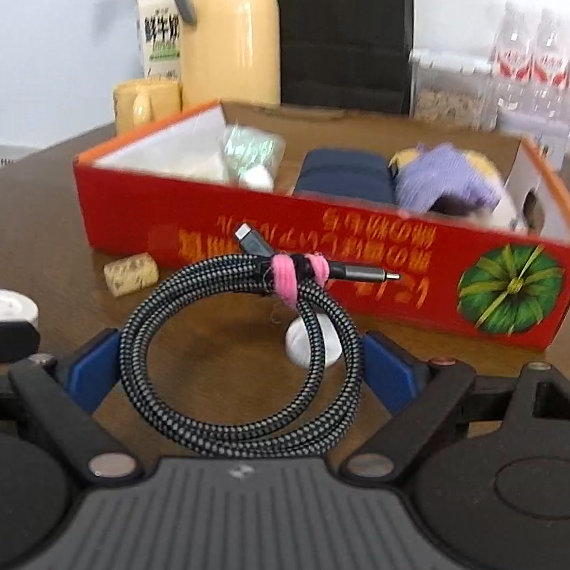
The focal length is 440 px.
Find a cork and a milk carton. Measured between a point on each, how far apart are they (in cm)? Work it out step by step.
Cork: at (131, 273), depth ≈ 27.4 cm
Milk carton: at (158, 31), depth ≈ 64.3 cm
Difference in the image plane ≈ 35.4 cm
Depth difference = 64.3 - 27.4 = 36.9 cm
Straight-line distance = √(difference in the image plane² + depth difference²) = √(35.4² + 36.9²) = 51.1 cm
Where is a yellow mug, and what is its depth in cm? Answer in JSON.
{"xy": [146, 105], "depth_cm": 52.8}
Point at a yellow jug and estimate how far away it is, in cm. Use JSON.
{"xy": [231, 37], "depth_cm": 52.0}
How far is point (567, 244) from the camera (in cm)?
17.6
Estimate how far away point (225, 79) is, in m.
0.545
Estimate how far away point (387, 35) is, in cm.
55.0
